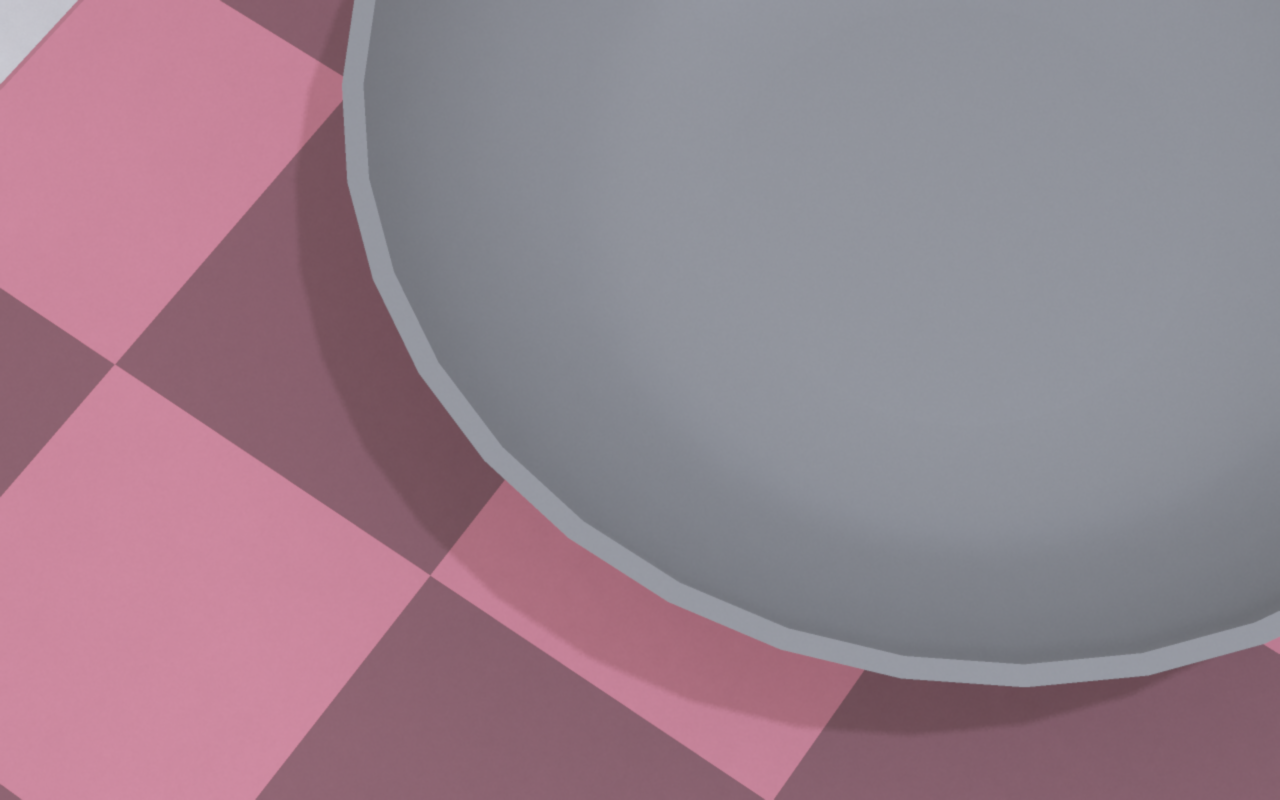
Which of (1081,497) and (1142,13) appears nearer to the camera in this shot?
(1081,497)

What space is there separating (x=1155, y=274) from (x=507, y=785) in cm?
12.4

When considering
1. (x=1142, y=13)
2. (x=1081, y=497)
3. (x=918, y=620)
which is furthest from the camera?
(x=1142, y=13)

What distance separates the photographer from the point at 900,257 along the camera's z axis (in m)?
0.406

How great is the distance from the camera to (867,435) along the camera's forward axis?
393 millimetres

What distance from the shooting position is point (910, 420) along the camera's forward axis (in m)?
0.395

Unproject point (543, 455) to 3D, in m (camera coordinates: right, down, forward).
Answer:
(-0.013, 0.008, 0.366)

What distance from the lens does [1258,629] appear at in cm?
34.0

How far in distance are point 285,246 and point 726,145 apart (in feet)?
0.229

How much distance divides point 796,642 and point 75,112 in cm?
15.7

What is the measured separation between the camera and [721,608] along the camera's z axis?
0.342m

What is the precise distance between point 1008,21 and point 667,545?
0.369 feet

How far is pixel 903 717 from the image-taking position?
0.380 metres

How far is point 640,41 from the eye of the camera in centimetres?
41.8

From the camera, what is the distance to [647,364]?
39.5cm

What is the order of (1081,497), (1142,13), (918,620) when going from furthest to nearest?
1. (1142,13)
2. (1081,497)
3. (918,620)

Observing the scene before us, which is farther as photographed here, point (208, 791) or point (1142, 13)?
point (1142, 13)

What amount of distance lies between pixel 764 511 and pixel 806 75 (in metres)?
0.077

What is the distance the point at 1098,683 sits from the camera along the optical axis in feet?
1.251

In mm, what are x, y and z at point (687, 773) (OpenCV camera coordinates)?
(7, 52, 377)

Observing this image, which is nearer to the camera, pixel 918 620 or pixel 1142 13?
pixel 918 620

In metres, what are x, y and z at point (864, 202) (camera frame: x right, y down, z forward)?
(0.034, -0.030, 0.410)

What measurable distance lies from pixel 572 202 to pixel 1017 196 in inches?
2.68
